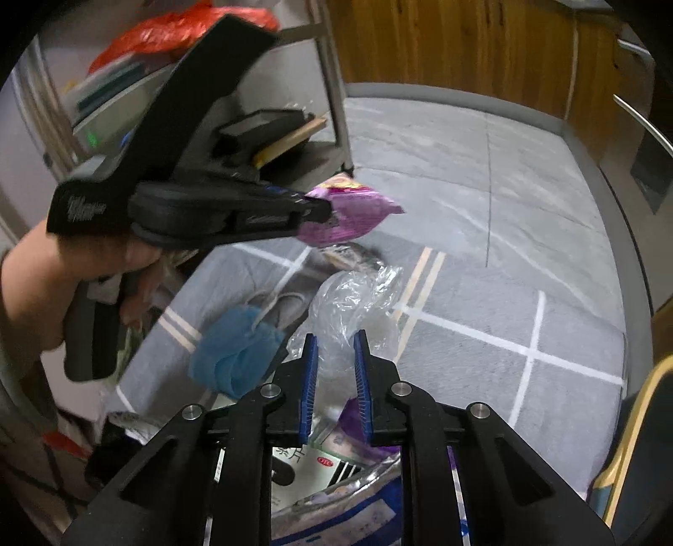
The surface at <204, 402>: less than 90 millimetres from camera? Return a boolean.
false
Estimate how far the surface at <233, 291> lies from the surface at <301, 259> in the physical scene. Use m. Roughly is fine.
0.08 metres
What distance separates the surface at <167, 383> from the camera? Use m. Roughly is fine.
0.21 metres
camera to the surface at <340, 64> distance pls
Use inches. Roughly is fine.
42 inches
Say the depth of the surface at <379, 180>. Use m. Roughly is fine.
0.71 metres
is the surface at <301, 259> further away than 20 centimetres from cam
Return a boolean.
true
